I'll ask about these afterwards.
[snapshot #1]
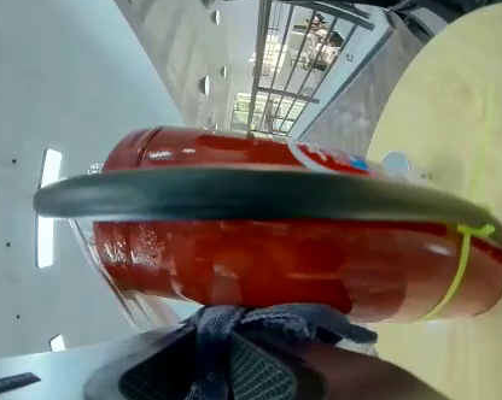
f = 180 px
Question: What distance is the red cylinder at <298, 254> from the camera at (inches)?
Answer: 4

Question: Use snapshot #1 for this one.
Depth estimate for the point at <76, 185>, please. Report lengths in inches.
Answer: 2

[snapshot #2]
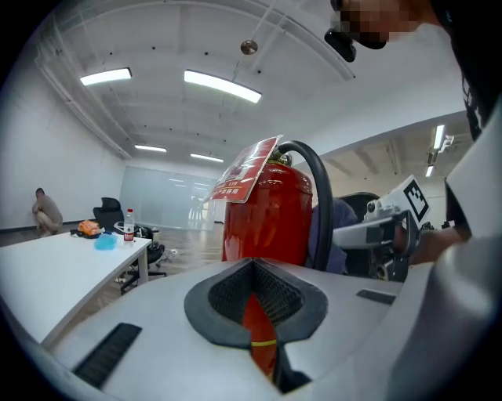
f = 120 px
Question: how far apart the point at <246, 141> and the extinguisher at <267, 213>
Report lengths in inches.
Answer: 189

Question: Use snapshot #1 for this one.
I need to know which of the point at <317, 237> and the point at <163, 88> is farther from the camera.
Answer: point at <163, 88>

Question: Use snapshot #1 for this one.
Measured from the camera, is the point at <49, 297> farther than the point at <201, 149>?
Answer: Yes.

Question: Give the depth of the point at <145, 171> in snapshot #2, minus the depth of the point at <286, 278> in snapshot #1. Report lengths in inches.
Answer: 157

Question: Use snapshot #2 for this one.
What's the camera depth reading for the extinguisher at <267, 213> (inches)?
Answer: 5

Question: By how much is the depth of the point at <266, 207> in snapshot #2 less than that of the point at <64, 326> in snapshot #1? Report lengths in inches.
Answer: 61

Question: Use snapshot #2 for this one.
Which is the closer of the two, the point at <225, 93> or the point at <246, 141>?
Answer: point at <225, 93>

